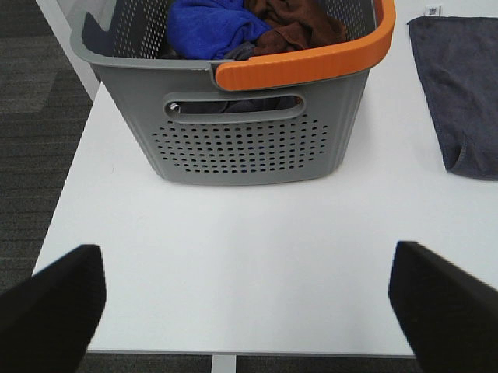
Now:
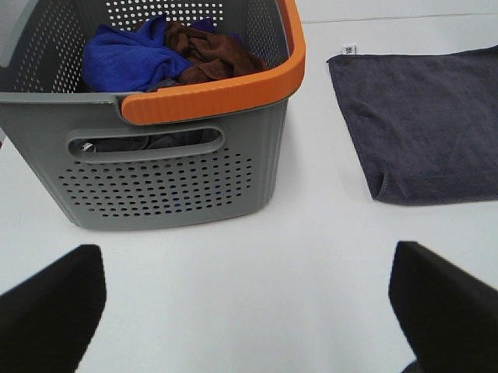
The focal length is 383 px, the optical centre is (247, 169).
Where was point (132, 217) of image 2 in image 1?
[211, 173]
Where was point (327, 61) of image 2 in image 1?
[408, 23]
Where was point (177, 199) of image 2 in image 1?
[253, 160]
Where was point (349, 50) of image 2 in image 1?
[433, 11]
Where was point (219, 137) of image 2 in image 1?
[299, 104]
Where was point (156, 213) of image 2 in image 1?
[233, 171]
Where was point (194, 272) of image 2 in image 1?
[265, 228]
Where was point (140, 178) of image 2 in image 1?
[222, 139]
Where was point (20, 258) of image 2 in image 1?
[114, 202]
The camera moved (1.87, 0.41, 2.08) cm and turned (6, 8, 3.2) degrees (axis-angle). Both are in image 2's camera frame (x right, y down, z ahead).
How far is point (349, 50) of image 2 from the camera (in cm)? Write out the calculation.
Match in image 1: (433, 11)
Lens distortion: small
Corrected for the turn = (433, 11) rotated by (-6, -8, -3.2) degrees = (358, 55)
Shift in x = 358 - 349 = 9 px, too small to triangulate
Depth ≈ 63.5 cm
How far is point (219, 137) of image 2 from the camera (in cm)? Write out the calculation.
Match in image 1: (299, 104)
Lens distortion: small
Corrected for the turn = (299, 104) rotated by (-6, -8, -3.2) degrees = (242, 144)
Shift in x = 242 - 219 = 23 px
Pixels from centre = 242 - 247 = -5 px
Depth = (focal length × move right - pixels from centre × move ahead) / shift = (383 × 1.87 - (-5) × 2.08) / 23 = (716.21 - (-10.4)) / 23 = 726.61 / 23 = 31.6 cm
